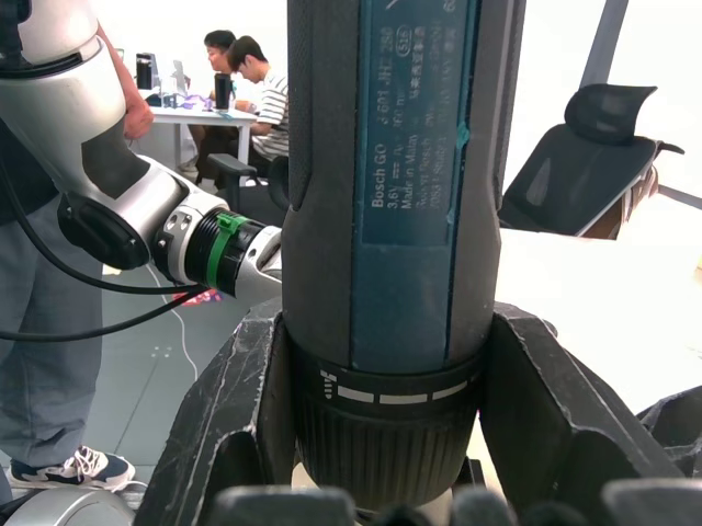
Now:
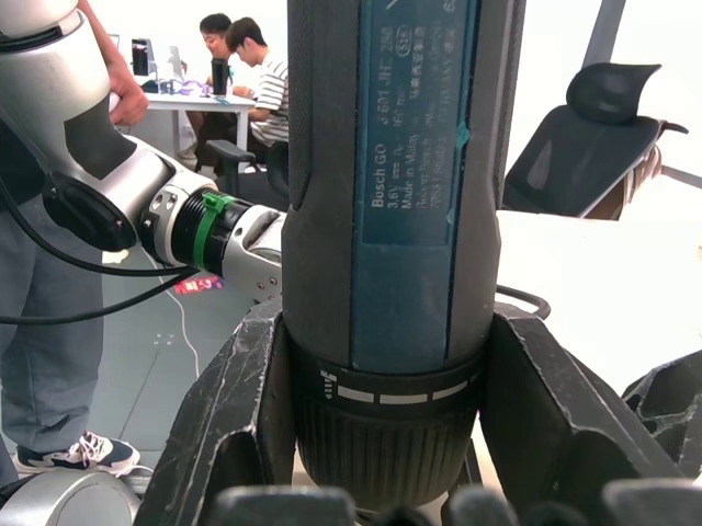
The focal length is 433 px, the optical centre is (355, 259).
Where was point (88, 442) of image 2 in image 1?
[83, 456]
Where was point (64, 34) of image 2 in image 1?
[83, 60]
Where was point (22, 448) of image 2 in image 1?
[16, 462]
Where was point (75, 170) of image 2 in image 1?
[90, 190]
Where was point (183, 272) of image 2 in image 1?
[192, 290]
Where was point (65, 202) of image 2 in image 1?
[80, 221]
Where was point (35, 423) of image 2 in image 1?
[30, 437]
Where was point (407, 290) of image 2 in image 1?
moved
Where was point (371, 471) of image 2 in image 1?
on the gripper
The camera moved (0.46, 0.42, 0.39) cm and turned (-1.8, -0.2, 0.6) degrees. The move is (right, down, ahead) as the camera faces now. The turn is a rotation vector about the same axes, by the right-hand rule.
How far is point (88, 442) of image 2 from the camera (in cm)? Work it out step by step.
In image 1: (83, 456)
Lens distortion: small
Without the rotation = (83, 456) rotated by (1.8, 0.2, -0.6) degrees = (91, 442)
Shift in x = 91 - 88 = 3 px, too small to triangulate
Depth by eye ~ 92.8 cm
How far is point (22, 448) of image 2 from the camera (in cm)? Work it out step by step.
In image 1: (16, 462)
Lens distortion: small
Without the rotation = (16, 462) rotated by (1.8, 0.2, -0.6) degrees = (25, 449)
Shift in x = 25 - 22 = 3 px, too small to triangulate
Depth by eye ~ 87.9 cm
